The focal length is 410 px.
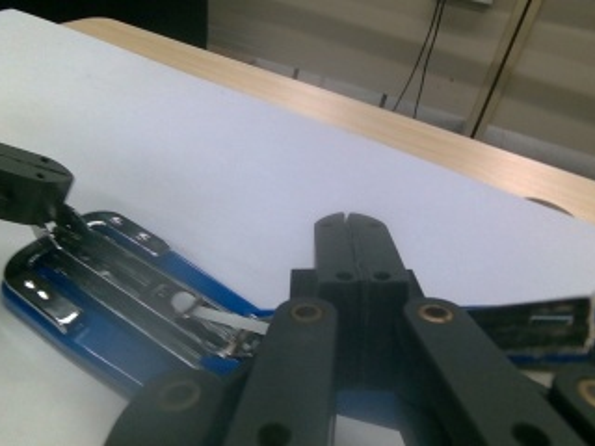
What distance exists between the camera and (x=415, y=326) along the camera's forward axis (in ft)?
0.209

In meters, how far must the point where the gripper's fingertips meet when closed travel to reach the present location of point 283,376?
0.062

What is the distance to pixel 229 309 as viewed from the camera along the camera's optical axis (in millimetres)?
162

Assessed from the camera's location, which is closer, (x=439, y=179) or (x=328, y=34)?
(x=439, y=179)

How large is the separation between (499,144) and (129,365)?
1416 millimetres

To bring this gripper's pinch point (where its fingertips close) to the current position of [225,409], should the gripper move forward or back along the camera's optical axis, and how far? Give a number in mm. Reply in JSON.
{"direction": "back", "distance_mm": 59}

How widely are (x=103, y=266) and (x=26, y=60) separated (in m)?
0.287

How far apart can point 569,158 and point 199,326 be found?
1.435 meters

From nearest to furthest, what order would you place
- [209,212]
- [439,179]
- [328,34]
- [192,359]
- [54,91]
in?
1. [192,359]
2. [209,212]
3. [439,179]
4. [54,91]
5. [328,34]

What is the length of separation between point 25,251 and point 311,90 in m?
0.303

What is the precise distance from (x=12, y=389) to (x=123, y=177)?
0.127m

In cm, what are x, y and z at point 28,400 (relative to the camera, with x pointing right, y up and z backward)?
(-9.3, -6.2, -14.2)

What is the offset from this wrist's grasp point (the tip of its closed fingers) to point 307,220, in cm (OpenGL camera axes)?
(-0.7, 0.8, -11.3)

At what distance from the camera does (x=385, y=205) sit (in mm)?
240

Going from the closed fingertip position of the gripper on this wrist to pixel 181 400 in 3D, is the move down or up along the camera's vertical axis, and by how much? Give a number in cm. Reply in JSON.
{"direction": "down", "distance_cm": 1.7}

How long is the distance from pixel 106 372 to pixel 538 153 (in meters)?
1.444

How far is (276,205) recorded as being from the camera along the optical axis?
0.231 meters

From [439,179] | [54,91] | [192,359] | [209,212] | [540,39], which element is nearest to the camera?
[192,359]

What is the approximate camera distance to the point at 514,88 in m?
1.201

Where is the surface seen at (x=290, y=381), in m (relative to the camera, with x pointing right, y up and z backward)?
(-0.001, -0.021, -0.052)

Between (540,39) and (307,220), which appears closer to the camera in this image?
(307,220)

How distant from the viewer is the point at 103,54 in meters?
0.366

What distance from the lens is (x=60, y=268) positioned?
0.163m

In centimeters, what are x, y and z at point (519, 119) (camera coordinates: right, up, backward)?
(70.2, 32.6, -124.4)

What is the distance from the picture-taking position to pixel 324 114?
0.368 meters

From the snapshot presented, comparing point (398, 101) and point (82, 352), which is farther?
point (398, 101)

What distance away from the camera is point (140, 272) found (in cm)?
15.2
